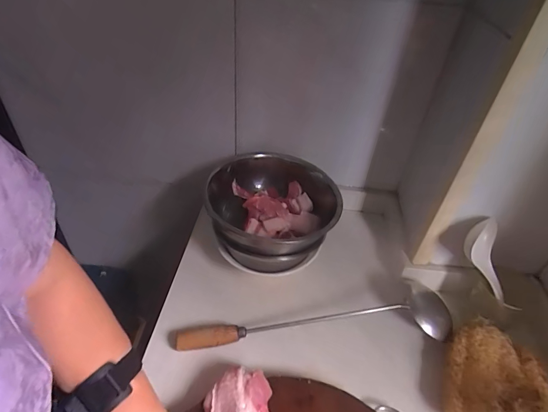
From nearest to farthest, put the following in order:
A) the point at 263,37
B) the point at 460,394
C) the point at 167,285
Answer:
the point at 460,394 < the point at 167,285 < the point at 263,37

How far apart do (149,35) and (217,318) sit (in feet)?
1.593

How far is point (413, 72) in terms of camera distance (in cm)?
77.7

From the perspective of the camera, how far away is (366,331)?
1.735 feet

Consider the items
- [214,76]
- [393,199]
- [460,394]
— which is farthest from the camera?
[393,199]

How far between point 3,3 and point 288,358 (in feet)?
2.288

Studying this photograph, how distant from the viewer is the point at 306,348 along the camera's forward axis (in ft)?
1.729

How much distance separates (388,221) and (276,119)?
1.877 ft

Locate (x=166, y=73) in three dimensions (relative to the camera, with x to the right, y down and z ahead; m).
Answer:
(-0.203, -0.250, 0.665)

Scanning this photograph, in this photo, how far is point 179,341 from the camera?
0.498 meters

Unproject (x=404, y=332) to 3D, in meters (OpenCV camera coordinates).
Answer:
(0.198, 0.192, 0.536)

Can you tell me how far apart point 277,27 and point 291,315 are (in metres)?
0.661

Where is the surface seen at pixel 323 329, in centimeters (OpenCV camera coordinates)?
(7.4, 18.3, 52.5)

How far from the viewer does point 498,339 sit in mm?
492

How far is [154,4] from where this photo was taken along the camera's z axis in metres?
0.562

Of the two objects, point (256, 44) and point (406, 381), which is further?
point (256, 44)

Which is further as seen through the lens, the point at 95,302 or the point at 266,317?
the point at 266,317

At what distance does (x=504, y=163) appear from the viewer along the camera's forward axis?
1.706 feet

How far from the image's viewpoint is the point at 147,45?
622 mm

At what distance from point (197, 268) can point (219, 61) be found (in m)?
0.347

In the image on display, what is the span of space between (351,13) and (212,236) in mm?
430

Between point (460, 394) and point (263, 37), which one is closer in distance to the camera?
point (460, 394)

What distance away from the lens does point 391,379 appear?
52.4cm
